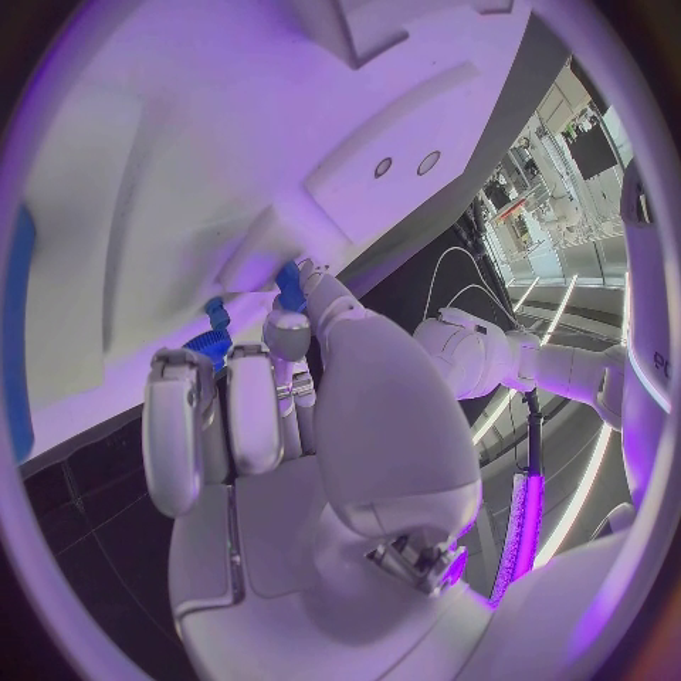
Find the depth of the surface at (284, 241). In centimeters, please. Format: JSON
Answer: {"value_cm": 11.6}
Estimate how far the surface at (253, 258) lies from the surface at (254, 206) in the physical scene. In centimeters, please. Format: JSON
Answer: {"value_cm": 3.2}
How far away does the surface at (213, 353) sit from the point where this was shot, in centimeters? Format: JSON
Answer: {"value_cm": 15.5}
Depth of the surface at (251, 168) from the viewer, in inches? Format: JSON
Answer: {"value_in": 2.4}
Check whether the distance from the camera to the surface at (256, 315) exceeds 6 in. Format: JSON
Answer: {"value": true}
